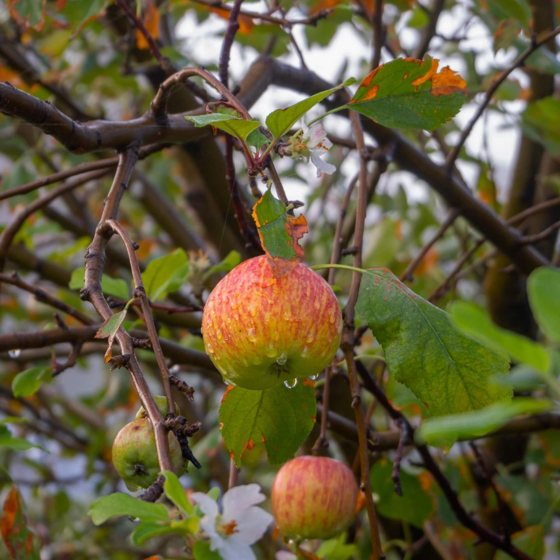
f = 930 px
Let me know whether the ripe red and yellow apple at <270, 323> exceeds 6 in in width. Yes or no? no
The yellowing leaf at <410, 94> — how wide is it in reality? 1.4 in
